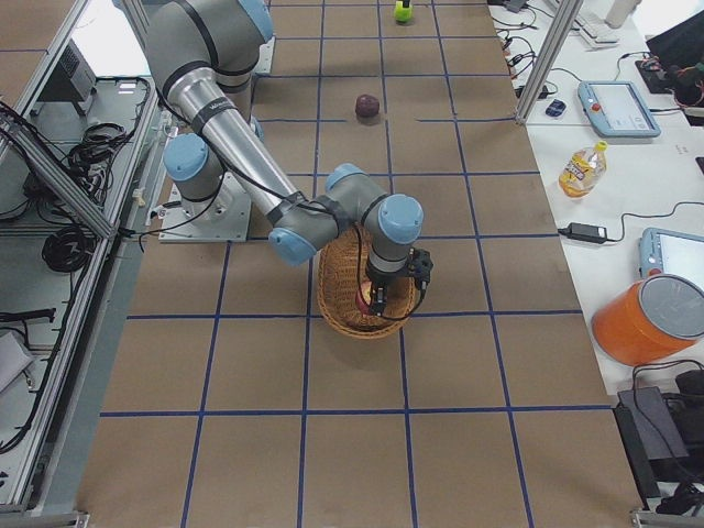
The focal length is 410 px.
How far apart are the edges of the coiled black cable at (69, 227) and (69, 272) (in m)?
0.236
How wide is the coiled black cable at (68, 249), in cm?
24.5
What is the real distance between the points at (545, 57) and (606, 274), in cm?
66.7
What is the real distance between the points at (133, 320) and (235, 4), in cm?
79.0
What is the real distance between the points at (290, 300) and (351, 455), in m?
0.406
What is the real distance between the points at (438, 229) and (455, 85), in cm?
64.9
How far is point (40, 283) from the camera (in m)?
1.850
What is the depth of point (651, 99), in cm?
156.2
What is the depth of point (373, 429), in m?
0.925
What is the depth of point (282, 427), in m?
0.928
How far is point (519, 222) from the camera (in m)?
1.196
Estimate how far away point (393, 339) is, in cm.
102.8
